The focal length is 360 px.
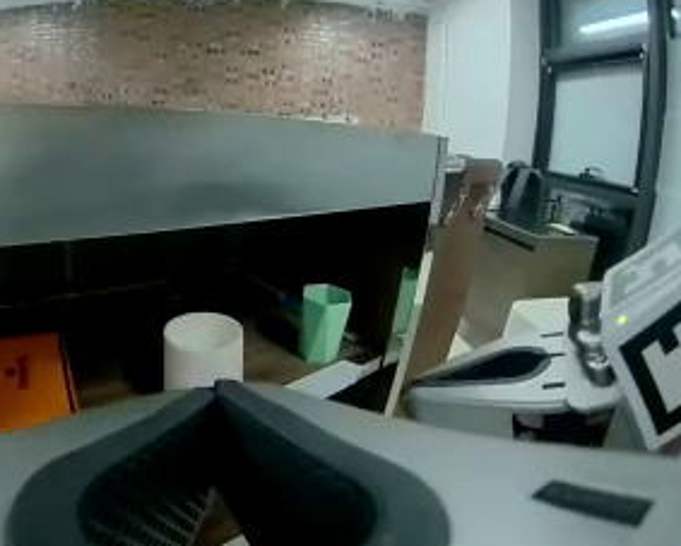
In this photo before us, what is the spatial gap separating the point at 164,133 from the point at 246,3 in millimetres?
3864

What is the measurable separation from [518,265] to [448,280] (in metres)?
1.44

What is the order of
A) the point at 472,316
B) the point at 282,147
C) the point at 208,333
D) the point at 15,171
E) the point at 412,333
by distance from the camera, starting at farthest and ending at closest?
the point at 472,316, the point at 412,333, the point at 208,333, the point at 282,147, the point at 15,171

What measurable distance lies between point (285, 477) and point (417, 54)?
14.540 ft

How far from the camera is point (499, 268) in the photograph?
2.04 meters

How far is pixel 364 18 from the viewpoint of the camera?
11.119 ft

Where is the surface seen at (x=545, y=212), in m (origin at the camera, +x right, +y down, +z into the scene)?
(1.162, -0.300, 2.060)

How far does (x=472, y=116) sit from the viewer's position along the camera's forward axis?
3.08 m

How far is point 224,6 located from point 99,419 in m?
4.00

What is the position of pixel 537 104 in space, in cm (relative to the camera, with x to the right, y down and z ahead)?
(159.9, -121.1, 267.8)

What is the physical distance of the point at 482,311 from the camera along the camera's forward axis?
2172mm

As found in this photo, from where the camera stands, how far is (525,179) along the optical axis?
6.654ft

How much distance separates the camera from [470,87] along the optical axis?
305.3 cm

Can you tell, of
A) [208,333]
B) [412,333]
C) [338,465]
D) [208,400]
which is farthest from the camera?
[412,333]

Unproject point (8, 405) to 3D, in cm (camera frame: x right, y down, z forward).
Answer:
(-24.3, 11.8, 20.0)

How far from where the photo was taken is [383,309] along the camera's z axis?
0.55 metres

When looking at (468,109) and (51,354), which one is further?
(468,109)

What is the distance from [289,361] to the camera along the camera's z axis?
19.42 inches

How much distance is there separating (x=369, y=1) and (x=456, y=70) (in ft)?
3.79

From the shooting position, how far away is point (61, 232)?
155mm

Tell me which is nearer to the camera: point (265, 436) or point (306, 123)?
point (265, 436)

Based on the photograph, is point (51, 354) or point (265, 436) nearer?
point (265, 436)

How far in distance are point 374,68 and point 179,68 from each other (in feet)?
6.74
